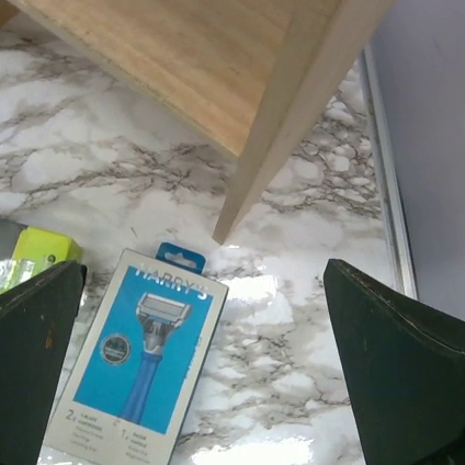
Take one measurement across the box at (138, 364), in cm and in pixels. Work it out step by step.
Actual size ~ 11.1 cm
Edge pixels: (84, 343), (194, 386)
Size in pixels = sqrt((194 - 84)**2 + (386 - 343)**2) = 118 px
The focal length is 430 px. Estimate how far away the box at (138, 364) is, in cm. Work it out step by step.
Depth = focal length * actual size / size in pixels = 430 * 11.1 / 118 = 40.4 cm
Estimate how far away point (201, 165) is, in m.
0.505
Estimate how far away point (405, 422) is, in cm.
8.7
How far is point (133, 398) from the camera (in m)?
0.393
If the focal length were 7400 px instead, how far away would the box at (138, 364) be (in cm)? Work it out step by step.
Depth = focal length * actual size / size in pixels = 7400 * 11.1 / 118 = 696.1 cm
